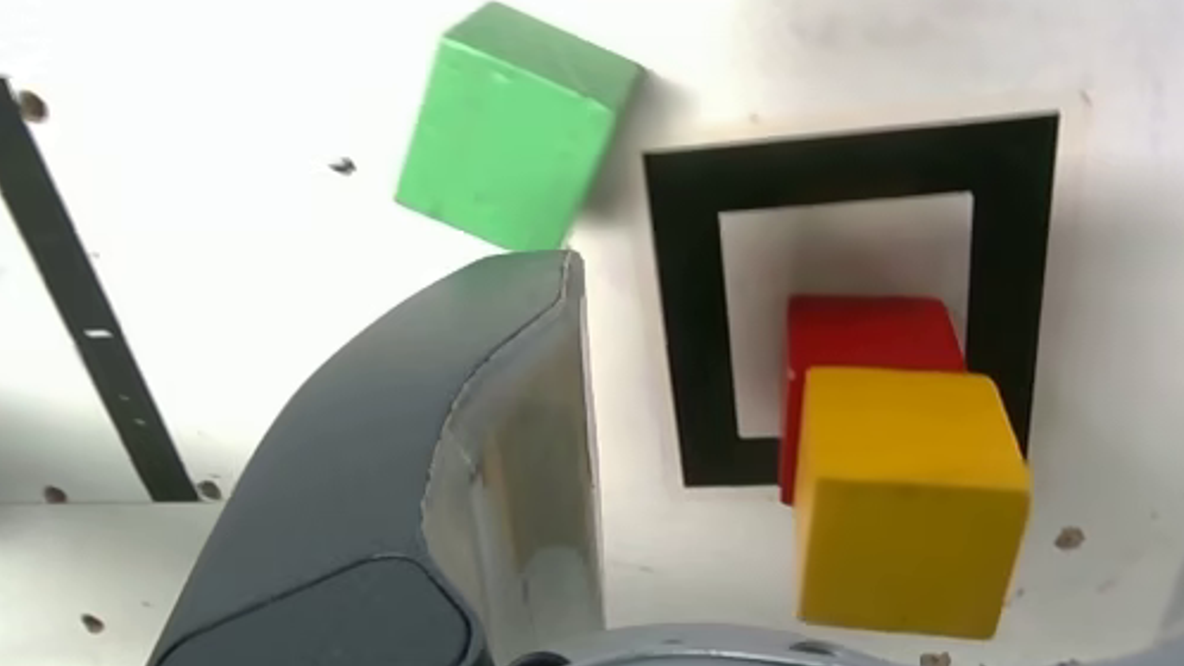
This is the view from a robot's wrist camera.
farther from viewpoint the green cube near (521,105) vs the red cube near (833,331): red cube
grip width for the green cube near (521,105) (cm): 3.9
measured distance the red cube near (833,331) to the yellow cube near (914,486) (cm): 6.1
